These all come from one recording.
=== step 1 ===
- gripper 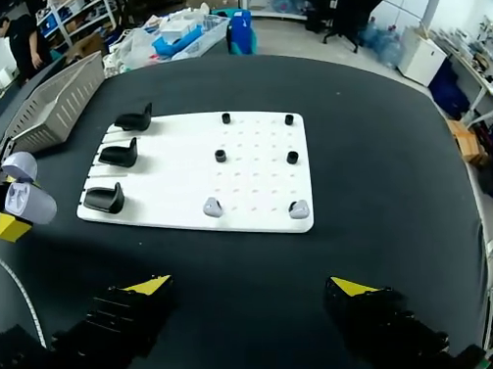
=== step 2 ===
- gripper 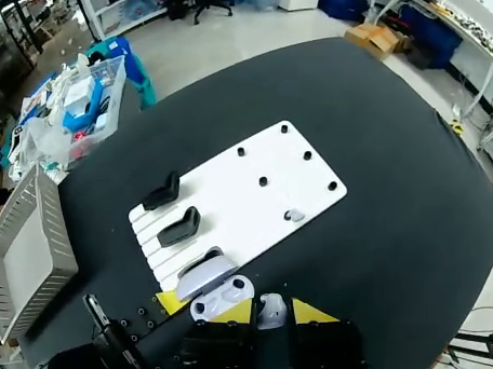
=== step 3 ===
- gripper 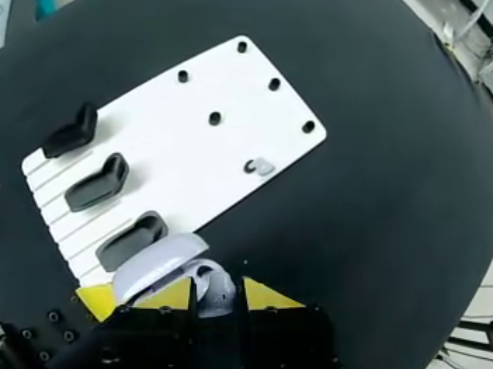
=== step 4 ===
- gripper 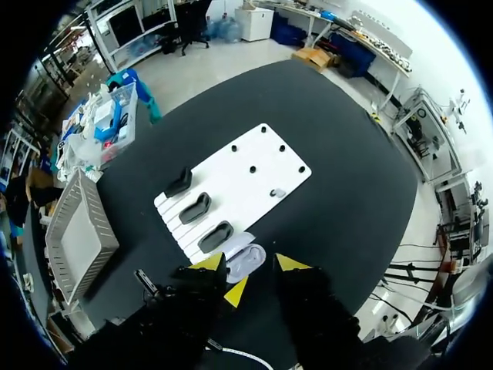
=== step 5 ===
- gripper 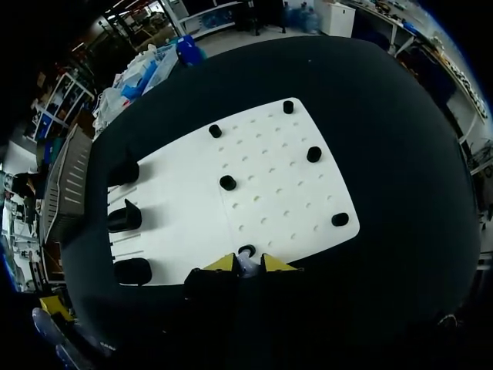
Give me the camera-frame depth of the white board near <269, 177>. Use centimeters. About 14.4 cm from the camera.
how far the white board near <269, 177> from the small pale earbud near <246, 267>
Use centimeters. About 7.8 cm, straight-line.
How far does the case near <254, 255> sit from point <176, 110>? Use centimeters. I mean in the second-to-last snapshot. They're about 41.3 cm apart.
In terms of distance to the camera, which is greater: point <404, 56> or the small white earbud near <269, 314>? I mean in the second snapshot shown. Point <404, 56> is farther.
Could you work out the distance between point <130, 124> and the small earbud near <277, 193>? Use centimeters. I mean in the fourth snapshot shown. It comes to 59.9 cm.
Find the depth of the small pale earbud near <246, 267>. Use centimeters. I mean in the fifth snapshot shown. The camera is 11.0 cm from the small pale earbud near <246, 267>.
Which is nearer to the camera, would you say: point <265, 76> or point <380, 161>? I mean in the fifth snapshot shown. Should be point <380, 161>.
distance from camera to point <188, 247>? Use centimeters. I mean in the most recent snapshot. Depth: 14.3 cm.
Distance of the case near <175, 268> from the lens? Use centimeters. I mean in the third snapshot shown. 11.1 cm.
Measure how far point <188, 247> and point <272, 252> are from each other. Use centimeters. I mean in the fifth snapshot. About 8.0 cm, straight-line.
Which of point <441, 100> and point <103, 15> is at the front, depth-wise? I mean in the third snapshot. Looks like point <103, 15>.
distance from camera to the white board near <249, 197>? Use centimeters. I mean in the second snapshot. 32.0 cm, roughly.
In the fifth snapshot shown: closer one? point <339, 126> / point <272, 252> Point <272, 252>, I think.
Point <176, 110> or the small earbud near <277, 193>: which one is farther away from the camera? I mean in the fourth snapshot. Point <176, 110>, by depth.
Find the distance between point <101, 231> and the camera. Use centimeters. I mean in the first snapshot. 20.9 cm or so.
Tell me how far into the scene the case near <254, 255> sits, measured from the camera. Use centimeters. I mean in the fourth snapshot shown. That's 15.1 cm.
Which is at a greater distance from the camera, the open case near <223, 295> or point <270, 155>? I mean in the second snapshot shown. Point <270, 155>, it's more distant.
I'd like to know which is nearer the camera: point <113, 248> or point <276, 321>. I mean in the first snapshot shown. It looks like point <276, 321> is nearer.
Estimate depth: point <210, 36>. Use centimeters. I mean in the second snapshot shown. I'd say 187.3 cm.
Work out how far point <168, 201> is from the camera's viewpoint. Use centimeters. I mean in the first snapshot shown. Looks like 21.7 cm.
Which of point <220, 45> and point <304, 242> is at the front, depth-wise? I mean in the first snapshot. It looks like point <304, 242> is nearer.
